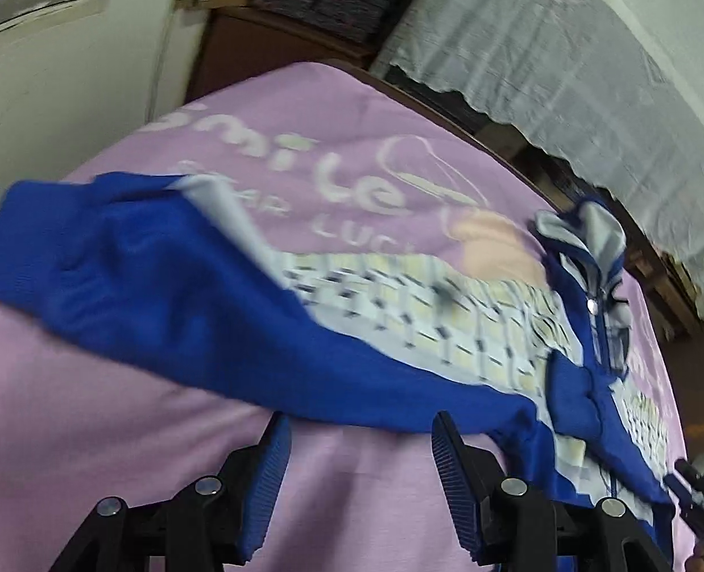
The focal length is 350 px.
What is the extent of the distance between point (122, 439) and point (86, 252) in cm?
9.5

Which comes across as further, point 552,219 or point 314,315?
point 552,219

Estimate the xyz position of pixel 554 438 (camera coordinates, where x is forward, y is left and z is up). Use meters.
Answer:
(0.203, -0.145, -0.105)

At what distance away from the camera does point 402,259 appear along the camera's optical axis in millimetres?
265

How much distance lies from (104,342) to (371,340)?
14.5 cm

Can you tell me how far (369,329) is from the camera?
20.8cm

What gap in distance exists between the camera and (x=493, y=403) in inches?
7.87

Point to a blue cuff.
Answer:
[20, 262]

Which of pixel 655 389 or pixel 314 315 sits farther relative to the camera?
pixel 655 389

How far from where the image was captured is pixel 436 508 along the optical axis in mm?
163

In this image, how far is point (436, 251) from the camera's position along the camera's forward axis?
0.310 m

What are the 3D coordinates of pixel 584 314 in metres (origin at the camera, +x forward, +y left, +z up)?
(0.333, -0.262, -0.024)

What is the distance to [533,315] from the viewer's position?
0.294 meters

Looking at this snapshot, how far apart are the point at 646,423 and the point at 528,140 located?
1008 millimetres

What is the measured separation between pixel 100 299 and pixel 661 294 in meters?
1.809

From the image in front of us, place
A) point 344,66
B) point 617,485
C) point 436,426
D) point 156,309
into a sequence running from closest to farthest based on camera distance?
point 436,426 → point 156,309 → point 617,485 → point 344,66

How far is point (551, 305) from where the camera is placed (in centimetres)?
31.6

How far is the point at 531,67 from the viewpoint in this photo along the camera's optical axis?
850 mm
